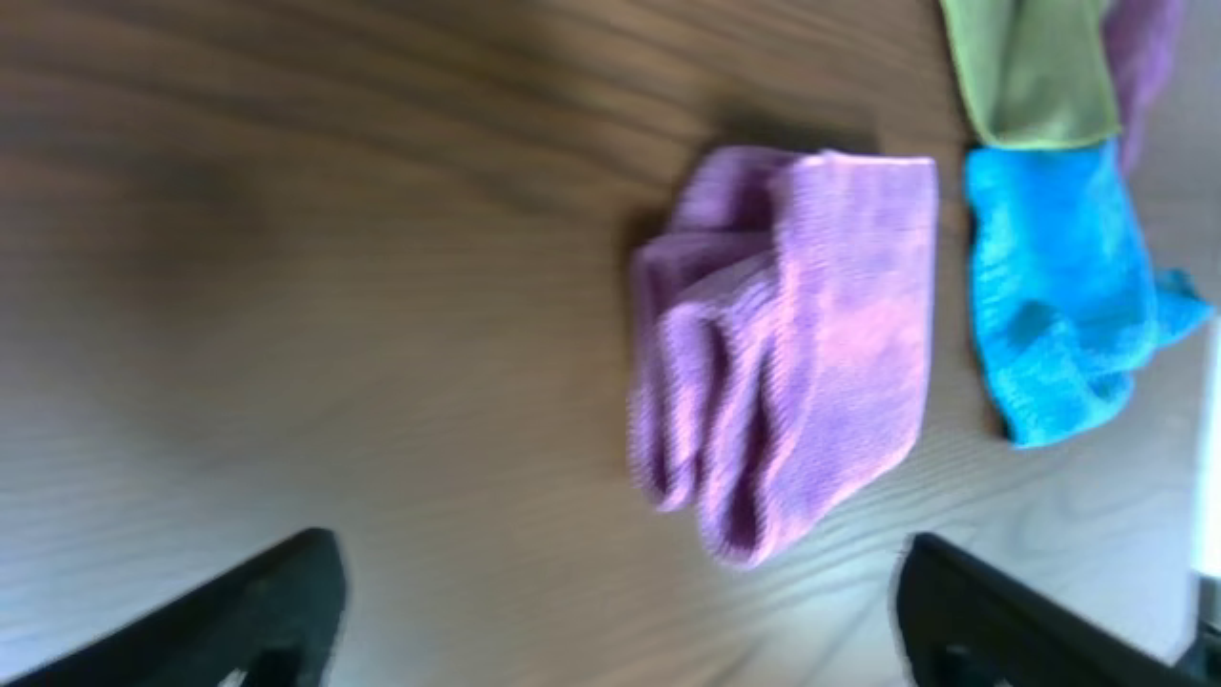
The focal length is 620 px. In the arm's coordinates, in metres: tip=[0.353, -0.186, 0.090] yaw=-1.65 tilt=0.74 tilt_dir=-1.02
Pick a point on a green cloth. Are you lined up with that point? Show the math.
Green cloth: at (1027, 50)
Where the gripper would land if lowered vertically: (402, 448)
Offset right in the image ≈ 0.334 m
Offset up in the image ≈ 0.188 m
Image right, in the arm's axes = (cos(yaw), sin(yaw)) = (cos(-1.65), sin(-1.65)) = (-0.079, -0.997)
Image up, in the arm's axes = (-sin(yaw), cos(yaw)) = (0.997, -0.079)
Move = offset right × image right + offset up × image up = 0.334 × (-0.079, -0.997) + 0.188 × (0.997, -0.079) = (0.161, -0.348) m
New position = tip + move = (0.353, -0.186) + (0.161, -0.348) = (0.514, -0.534) m
Length of the move = √(0.161² + (-0.348)²) = 0.383 m
Lined up (within 0.02 m)? 0.383 ≥ 0.02, so no
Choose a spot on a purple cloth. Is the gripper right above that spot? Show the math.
Purple cloth: at (783, 277)
Where the gripper would land if lowered vertically: (402, 448)
Offset right in the image ≈ 0.100 m
Offset up in the image ≈ 0.050 m
Image right, in the arm's axes = (cos(yaw), sin(yaw)) = (cos(-1.65), sin(-1.65)) = (-0.079, -0.997)
Image up, in the arm's axes = (-sin(yaw), cos(yaw)) = (0.997, -0.079)
Move = offset right × image right + offset up × image up = 0.100 × (-0.079, -0.997) + 0.050 × (0.997, -0.079) = (0.042, -0.104) m
New position = tip + move = (0.353, -0.186) + (0.042, -0.104) = (0.395, -0.290) m
Length of the move = √(0.042² + (-0.104)²) = 0.112 m
Lined up (within 0.02 m)? 0.112 ≥ 0.02, so no
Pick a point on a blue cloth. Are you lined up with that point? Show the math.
Blue cloth: at (1078, 313)
Where the gripper would land if lowered vertically: (402, 448)
Offset right in the image ≈ 0.418 m
Offset up in the image ≈ 0.043 m
Image right, in the arm's axes = (cos(yaw), sin(yaw)) = (cos(-1.65), sin(-1.65)) = (-0.079, -0.997)
Image up, in the arm's axes = (-sin(yaw), cos(yaw)) = (0.997, -0.079)
Move = offset right × image right + offset up × image up = 0.418 × (-0.079, -0.997) + 0.043 × (0.997, -0.079) = (0.010, -0.420) m
New position = tip + move = (0.353, -0.186) + (0.010, -0.420) = (0.363, -0.606) m
Length of the move = √(0.010² + (-0.420)²) = 0.420 m
Lined up (within 0.02 m)? 0.420 ≥ 0.02, so no
